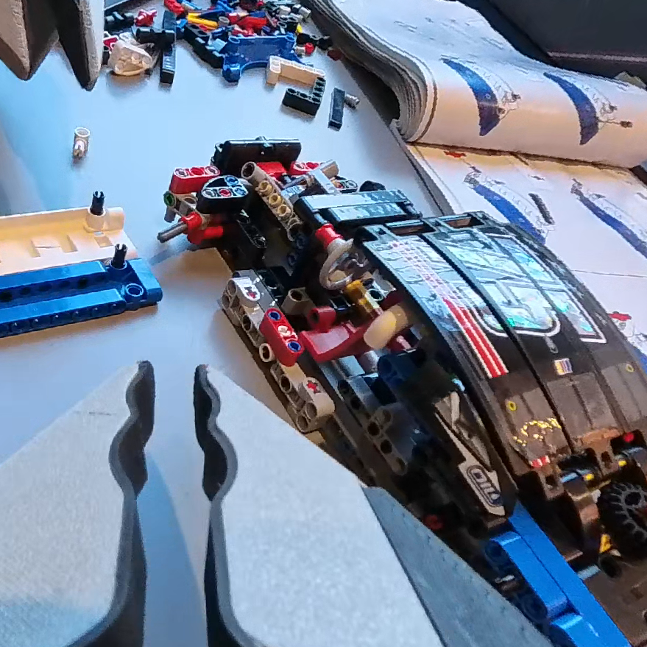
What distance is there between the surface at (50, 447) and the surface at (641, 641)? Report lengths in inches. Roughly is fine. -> About 6 inches.
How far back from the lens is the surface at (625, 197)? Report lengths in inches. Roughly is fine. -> About 19 inches.
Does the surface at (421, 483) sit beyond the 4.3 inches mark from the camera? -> Yes.
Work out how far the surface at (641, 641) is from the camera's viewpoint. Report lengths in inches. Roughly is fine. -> About 6 inches.
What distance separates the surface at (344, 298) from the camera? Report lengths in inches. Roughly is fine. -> About 10 inches.
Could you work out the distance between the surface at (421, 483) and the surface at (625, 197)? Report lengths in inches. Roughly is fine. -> About 14 inches.
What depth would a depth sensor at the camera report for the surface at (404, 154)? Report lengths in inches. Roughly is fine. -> About 17 inches.
